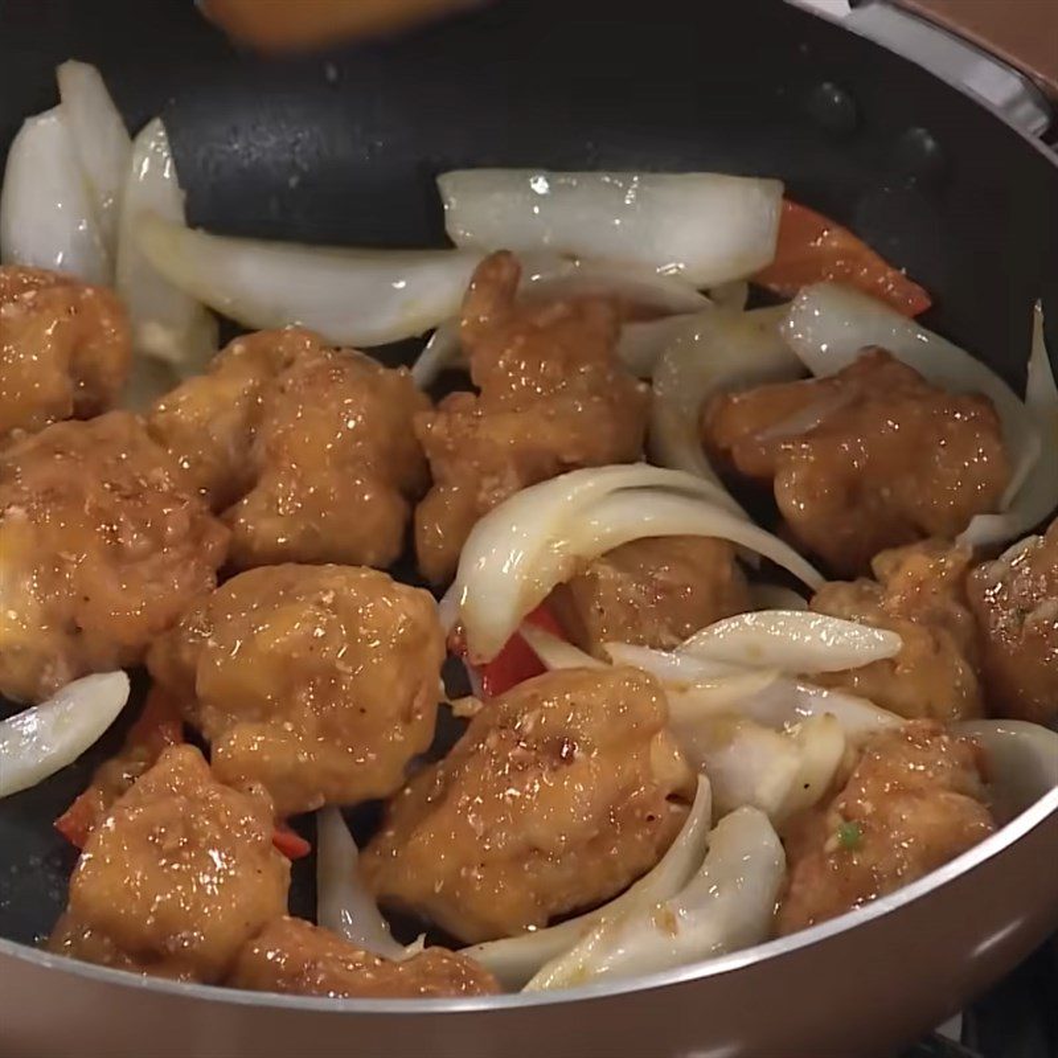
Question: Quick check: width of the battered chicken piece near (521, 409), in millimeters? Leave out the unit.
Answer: 37

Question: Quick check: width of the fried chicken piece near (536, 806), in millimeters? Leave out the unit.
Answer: 35

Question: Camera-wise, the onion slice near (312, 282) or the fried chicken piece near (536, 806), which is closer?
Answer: fried chicken piece

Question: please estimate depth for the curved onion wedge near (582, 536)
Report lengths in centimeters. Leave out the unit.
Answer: 41.6

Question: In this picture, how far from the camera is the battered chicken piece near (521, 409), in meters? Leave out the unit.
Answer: 0.431

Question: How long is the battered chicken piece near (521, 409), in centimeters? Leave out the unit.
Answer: 5.6

